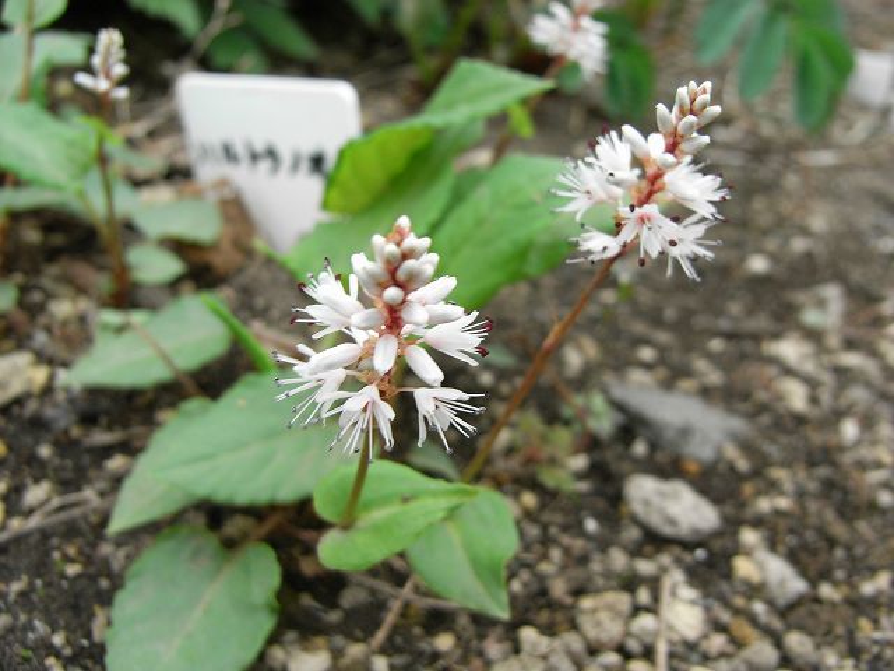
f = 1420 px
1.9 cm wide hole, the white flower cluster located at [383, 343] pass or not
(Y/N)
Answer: N
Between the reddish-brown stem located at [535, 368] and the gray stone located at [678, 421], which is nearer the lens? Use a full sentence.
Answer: From the camera's viewpoint, the closer of the gray stone located at [678, 421] and the reddish-brown stem located at [535, 368] is the reddish-brown stem.
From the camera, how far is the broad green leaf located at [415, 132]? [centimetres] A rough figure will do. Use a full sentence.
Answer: The broad green leaf located at [415, 132] sits 28 cm from the camera.
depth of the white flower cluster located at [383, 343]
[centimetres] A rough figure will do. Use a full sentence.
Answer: The white flower cluster located at [383, 343] is at a depth of 20 cm.
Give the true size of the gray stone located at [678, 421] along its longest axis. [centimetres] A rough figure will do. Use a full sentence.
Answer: From one end to the other, the gray stone located at [678, 421] is roughly 3 cm.
